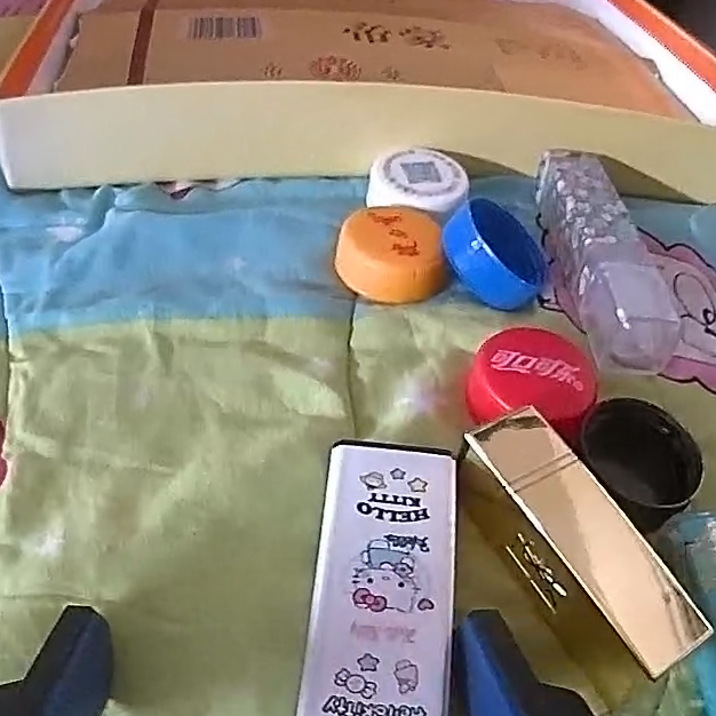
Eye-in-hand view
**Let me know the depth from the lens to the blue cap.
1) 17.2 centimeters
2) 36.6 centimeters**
1

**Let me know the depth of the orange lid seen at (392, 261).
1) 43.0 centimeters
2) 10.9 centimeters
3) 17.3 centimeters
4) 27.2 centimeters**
3

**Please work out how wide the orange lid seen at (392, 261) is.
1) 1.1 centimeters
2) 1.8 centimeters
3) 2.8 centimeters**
3

